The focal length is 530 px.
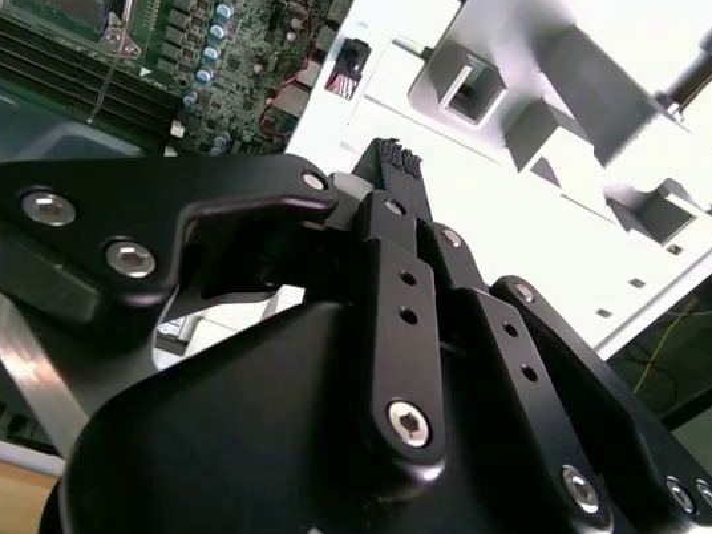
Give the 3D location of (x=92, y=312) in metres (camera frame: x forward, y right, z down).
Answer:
(0.069, -0.035, 0.006)

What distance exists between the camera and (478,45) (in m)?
0.326

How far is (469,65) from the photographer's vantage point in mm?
296

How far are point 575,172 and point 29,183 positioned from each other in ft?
1.207

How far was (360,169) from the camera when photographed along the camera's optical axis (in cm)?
16.7

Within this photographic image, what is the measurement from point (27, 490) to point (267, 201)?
1162 mm

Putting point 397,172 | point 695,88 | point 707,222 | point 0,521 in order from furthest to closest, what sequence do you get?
point 0,521 > point 707,222 > point 695,88 > point 397,172

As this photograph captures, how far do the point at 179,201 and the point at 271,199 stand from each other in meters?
0.021

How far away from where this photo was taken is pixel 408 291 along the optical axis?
0.098 meters

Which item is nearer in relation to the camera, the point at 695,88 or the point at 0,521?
the point at 695,88

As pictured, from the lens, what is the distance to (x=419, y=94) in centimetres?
34.7

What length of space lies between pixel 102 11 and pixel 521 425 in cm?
33.2

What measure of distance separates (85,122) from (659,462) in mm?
372

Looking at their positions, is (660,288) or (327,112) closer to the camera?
(327,112)

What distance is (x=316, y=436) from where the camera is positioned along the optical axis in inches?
2.78

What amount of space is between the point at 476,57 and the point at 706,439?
1931 millimetres

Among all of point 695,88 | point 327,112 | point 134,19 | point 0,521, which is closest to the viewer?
point 327,112

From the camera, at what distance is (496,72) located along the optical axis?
0.318 m

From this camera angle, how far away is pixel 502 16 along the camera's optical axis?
1.032 feet

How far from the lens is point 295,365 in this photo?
0.079 meters

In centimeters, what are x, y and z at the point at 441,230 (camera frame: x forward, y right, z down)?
(13.8, 2.2, -0.9)

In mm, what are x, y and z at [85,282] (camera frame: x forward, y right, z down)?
(68, -35, 2)

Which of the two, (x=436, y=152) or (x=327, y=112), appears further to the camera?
(x=436, y=152)
